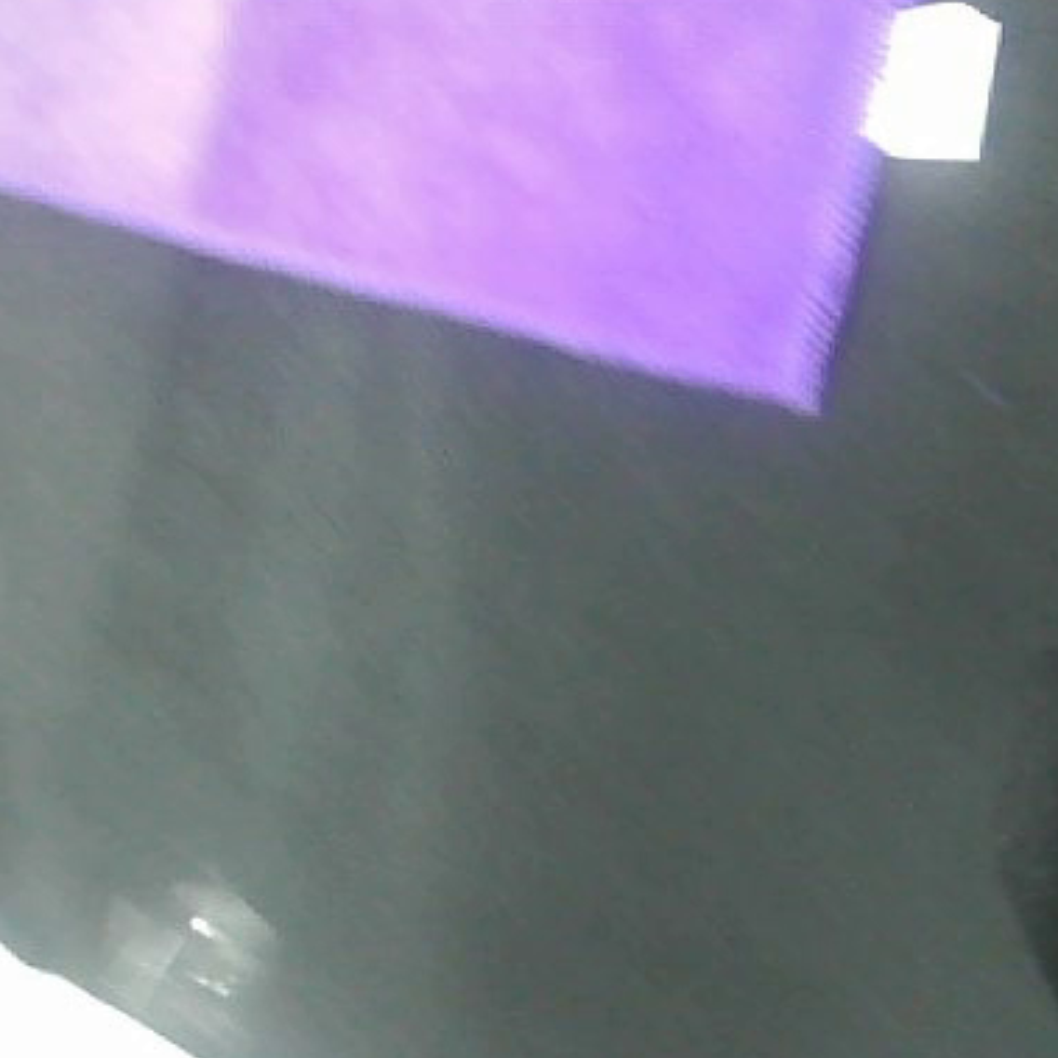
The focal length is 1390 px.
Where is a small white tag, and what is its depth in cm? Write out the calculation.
Position in the image: (928, 101)
Edge pixels: (919, 158), (947, 5)
Size in the image = √((947 - 919)² + (158 - 5)²) = 156 px
Physical size ≈ 2.7 cm
Depth = focal length × physical size / size in the image = 1390 × 2.7 / 156 = 24.1 cm
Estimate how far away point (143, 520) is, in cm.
35.1
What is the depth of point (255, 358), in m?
0.33
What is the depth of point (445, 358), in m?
0.31
